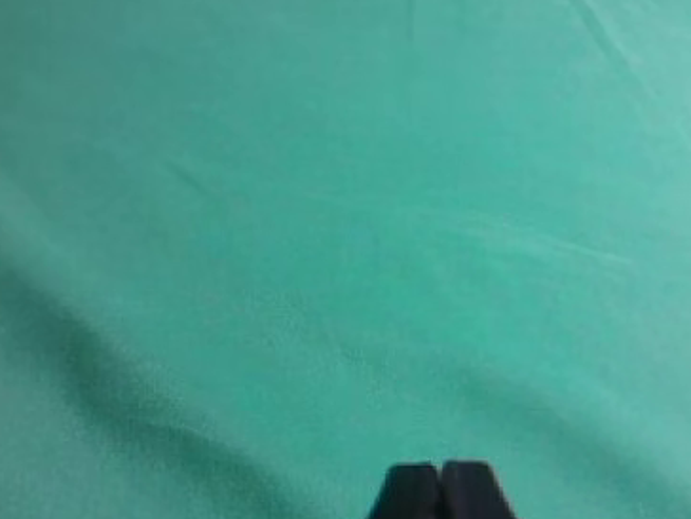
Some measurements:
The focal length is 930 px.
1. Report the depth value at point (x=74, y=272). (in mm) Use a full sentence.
Point (x=74, y=272) appears at a camera distance of 323 millimetres.
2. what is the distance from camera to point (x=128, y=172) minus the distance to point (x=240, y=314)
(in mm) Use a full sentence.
The distance from the camera to point (x=128, y=172) exceeds that to point (x=240, y=314) by 51 millimetres.
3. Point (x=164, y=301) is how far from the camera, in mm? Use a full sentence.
The z-distance from the camera to point (x=164, y=301) is 322 millimetres.
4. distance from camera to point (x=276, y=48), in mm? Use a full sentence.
The estimated depth of point (x=276, y=48) from the camera is 477 millimetres.
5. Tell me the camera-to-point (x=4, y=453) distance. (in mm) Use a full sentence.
Point (x=4, y=453) is at a depth of 265 millimetres.
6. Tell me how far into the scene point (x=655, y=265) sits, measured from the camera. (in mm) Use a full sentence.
Point (x=655, y=265) lies at roughly 392 millimetres from the camera.
